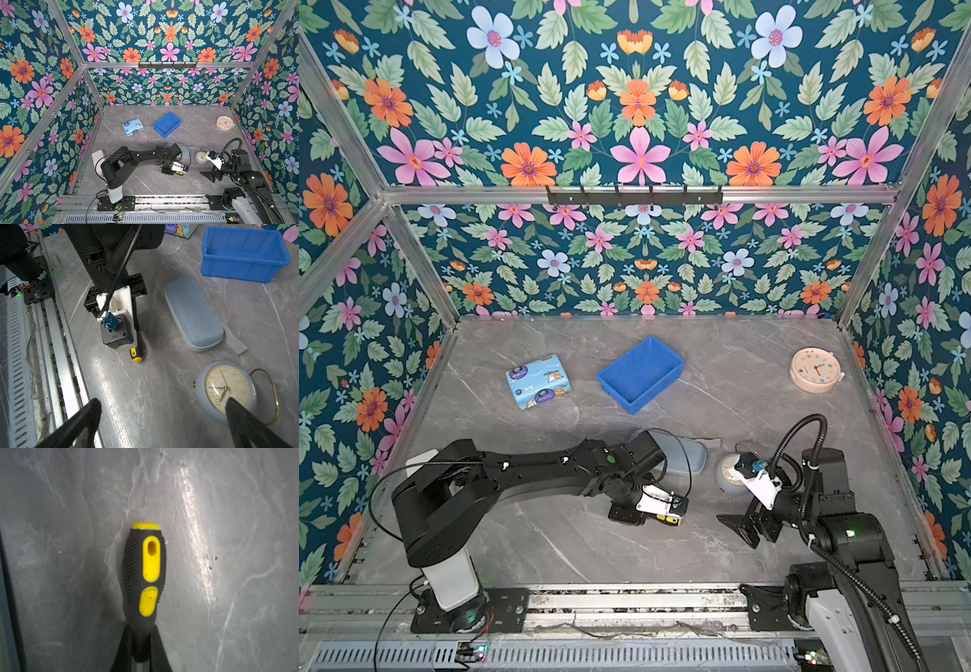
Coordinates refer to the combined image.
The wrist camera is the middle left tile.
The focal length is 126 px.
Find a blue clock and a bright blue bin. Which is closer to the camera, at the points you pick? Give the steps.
Blue clock: at (226, 388), depth ≈ 18.2 cm
Bright blue bin: at (245, 268), depth ≈ 31.8 cm
Comparison: 18.2 < 31.8
Closer: blue clock
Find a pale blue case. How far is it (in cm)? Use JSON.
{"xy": [193, 313], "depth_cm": 26.0}
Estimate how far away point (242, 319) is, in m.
0.294
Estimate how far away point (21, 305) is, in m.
0.337
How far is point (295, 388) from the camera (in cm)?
22.4
